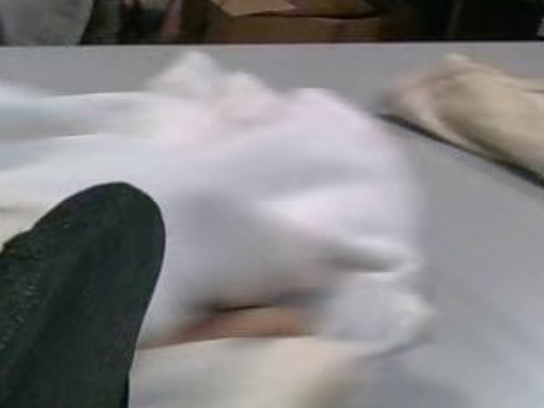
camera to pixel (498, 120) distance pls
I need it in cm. 52.1 centimetres
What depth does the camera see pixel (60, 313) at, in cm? 7.1 centimetres
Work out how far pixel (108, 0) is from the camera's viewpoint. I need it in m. 1.263 metres
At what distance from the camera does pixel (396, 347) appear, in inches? 12.9 inches
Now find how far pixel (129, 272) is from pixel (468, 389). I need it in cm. 25.4 centimetres
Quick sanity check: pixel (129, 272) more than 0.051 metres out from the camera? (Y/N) Y
